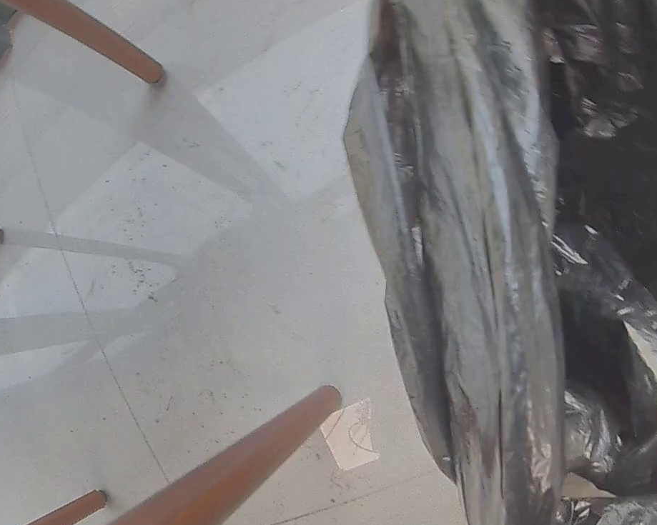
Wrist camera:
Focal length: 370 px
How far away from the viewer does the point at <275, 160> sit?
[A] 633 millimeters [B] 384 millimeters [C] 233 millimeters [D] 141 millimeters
B

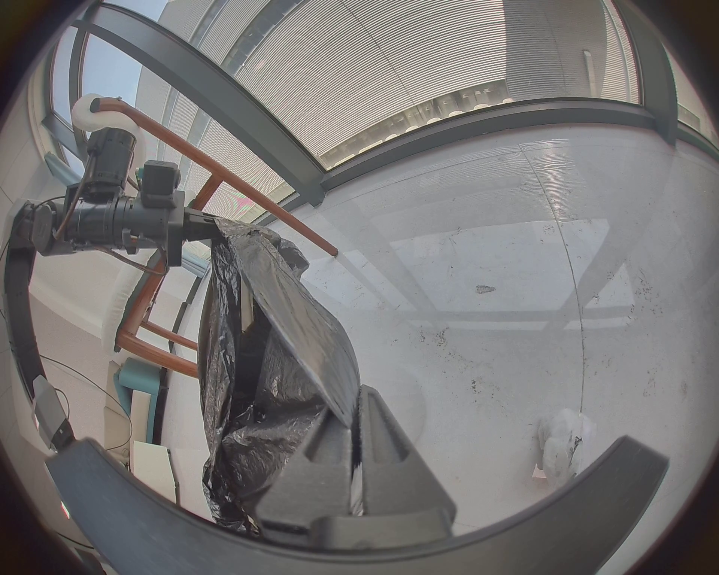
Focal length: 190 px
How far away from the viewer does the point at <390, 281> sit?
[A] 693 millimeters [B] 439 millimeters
B

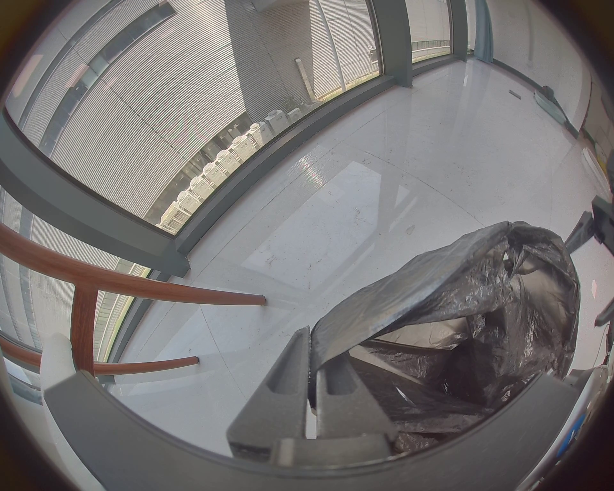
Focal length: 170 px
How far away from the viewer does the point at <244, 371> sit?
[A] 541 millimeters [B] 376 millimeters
B

